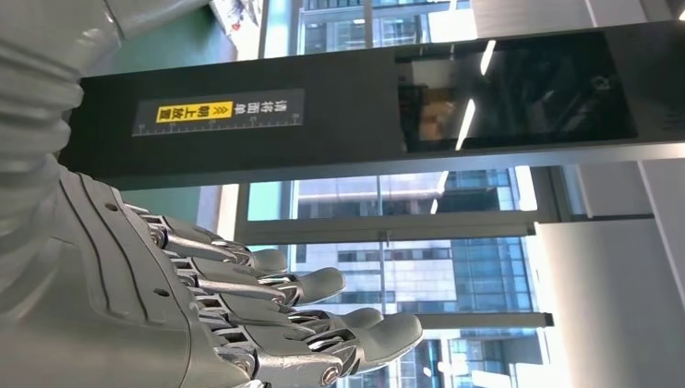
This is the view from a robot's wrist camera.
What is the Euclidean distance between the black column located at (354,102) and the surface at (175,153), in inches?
Just about 8.2 inches.
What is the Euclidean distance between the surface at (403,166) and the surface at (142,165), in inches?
Just about 11.5 inches.
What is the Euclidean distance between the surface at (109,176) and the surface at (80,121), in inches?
Just about 3.7 inches.
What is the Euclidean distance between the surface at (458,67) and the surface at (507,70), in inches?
Just about 2.1 inches.
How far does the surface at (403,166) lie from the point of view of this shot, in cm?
Somewhere near 42.5 centimetres.
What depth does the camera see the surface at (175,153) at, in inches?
Estimated at 17.4 inches.
